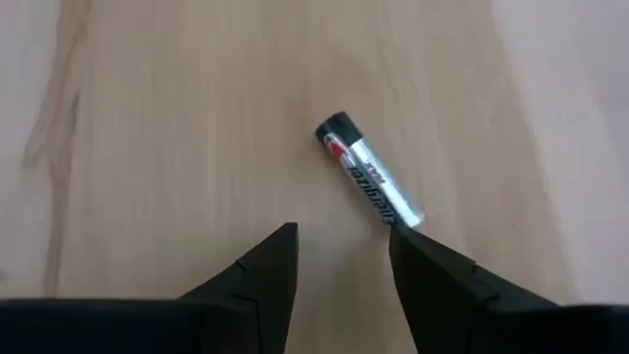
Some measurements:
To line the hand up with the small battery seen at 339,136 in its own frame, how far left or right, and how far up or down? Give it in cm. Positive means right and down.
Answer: [-0.2, -3.1]
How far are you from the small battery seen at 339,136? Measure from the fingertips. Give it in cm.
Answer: 3.3
